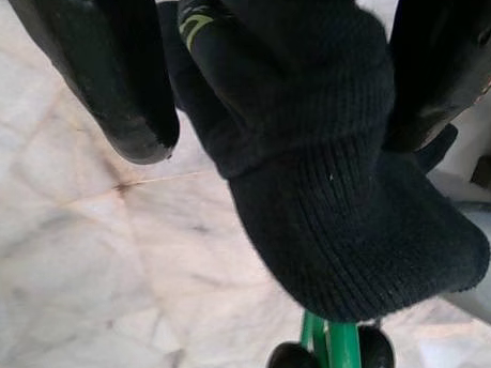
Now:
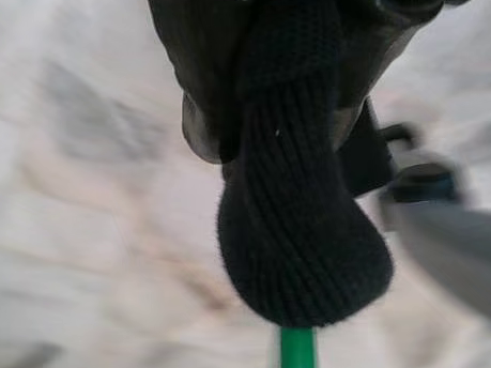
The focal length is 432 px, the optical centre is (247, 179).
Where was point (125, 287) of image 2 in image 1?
[37, 148]
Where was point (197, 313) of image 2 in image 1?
[102, 190]
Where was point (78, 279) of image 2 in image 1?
out of view
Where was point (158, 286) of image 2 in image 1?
[70, 155]
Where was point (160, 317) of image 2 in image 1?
[66, 185]
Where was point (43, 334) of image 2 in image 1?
out of view
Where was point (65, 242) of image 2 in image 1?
out of view
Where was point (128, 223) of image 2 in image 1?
[53, 87]
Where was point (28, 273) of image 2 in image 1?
out of view
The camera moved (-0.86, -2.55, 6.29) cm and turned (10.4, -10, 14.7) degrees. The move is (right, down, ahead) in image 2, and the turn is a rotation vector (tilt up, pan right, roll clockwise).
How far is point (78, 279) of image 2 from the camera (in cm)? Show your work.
In image 1: out of view, so can't triangulate
Depth by eye ~ 88.6 cm
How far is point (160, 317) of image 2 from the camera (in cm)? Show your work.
In image 1: (66, 185)
Lens distortion: small
Corrected for the turn = (66, 185) rotated by (-10.4, 10, -14.7) degrees = (162, 297)
Disparity in y = 297 - 317 = -20 px
Pixels from centre = 297 - 179 = 118 px
Depth = (focal length * move down - pixels from centre * move ahead) / disparity = (432 * (-2.55) - 118 * 6.29) / (-20) = (-1101.6 - 742.22) / (-20) = -1843.82 / (-20) = 92.2 cm
